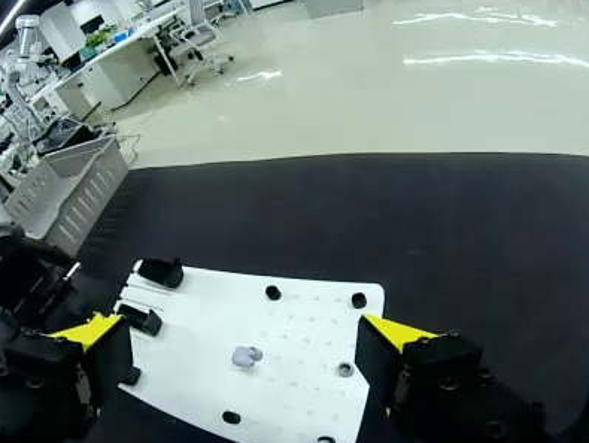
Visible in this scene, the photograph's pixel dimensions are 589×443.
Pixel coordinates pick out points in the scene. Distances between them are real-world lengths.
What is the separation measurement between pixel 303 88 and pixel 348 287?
2169 millimetres

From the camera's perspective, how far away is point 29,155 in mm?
2176

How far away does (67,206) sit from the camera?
1.344 feet

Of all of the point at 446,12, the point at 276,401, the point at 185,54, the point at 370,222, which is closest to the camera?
the point at 276,401

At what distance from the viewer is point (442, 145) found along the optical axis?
4.717 feet

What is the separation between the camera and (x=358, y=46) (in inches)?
95.94

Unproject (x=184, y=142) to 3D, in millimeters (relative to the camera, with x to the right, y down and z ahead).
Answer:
(-814, -592, 2203)

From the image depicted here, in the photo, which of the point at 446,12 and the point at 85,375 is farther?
the point at 446,12

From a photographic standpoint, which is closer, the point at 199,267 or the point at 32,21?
the point at 199,267

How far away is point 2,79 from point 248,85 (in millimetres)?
2302

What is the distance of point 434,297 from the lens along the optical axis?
24.9 centimetres

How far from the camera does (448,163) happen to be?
1.109 ft

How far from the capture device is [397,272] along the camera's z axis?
276mm

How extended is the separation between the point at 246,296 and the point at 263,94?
227.7 cm

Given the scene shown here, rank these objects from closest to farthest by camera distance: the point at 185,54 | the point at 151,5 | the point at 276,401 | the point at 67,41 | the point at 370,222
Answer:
the point at 276,401
the point at 370,222
the point at 185,54
the point at 151,5
the point at 67,41

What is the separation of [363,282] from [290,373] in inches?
4.06

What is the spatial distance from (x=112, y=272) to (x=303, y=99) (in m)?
1.961

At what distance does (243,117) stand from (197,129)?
39.6 centimetres

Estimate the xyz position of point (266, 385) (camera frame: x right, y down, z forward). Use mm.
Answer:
(-20, 136, 237)

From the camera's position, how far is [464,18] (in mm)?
2366

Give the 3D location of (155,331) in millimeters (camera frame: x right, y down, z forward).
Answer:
(-137, 114, 284)

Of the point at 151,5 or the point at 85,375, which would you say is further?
the point at 151,5

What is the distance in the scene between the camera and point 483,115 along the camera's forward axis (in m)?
1.474
